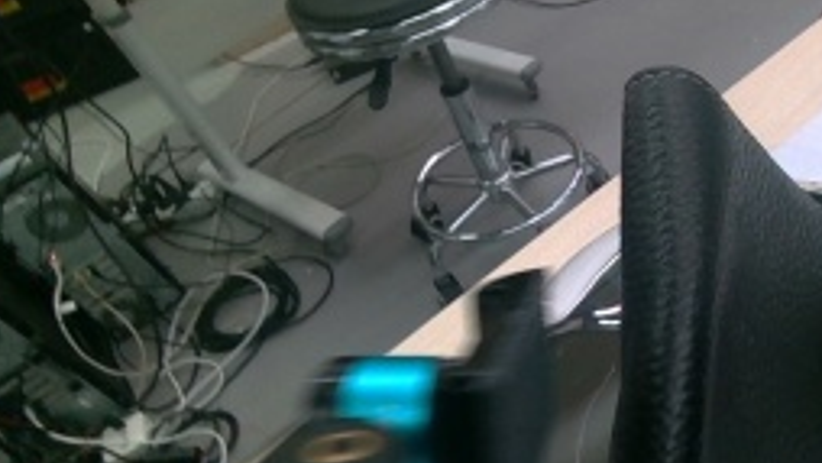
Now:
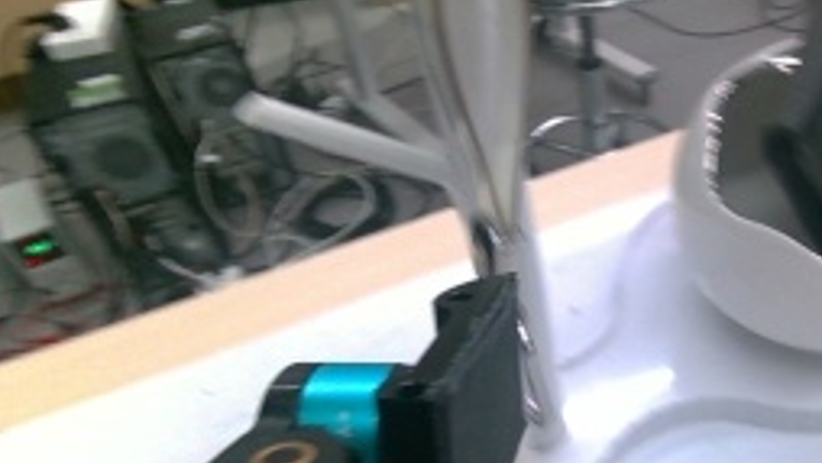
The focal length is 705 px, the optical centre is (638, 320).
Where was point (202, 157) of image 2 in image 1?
[59, 306]
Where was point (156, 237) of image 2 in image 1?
[36, 411]
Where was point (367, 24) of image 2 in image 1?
[213, 90]
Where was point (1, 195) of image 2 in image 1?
out of view
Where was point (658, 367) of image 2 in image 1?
out of view
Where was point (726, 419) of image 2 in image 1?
out of view
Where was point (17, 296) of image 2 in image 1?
out of view
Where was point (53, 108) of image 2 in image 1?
out of view
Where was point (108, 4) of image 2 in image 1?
out of view
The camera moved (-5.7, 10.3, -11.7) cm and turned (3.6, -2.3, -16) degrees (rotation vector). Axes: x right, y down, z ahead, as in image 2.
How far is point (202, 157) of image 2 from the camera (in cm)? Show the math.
Match in image 1: (59, 306)
Lens distortion: small
Without the rotation = (59, 306) rotated by (-3.6, 2.3, 16) degrees = (127, 200)
Shift in x = 127 - 202 = -75 px
Pixels from centre = 127 - 638 = -511 px
Depth = (focal length * move right - pixels from centre * move ahead) / shift = (705 * (-5.7) - (-511) * (-11.7)) / (-75) = (-4018.5 - 5978.7) / (-75) = -9997.2 / (-75) = 133.3 cm
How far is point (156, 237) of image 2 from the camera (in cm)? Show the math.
Match in image 1: (36, 411)
Lens distortion: small
Without the rotation = (36, 411) rotated by (-3.6, 2.3, 16) degrees = (74, 291)
Shift in x = 74 - 156 = -82 px
Pixels from centre = 74 - 638 = -564 px
Depth = (focal length * move right - pixels from centre * move ahead) / shift = (705 * (-5.7) - (-564) * (-11.7)) / (-82) = (-4018.5 - 6598.8) / (-82) = -10617.3 / (-82) = 129.5 cm
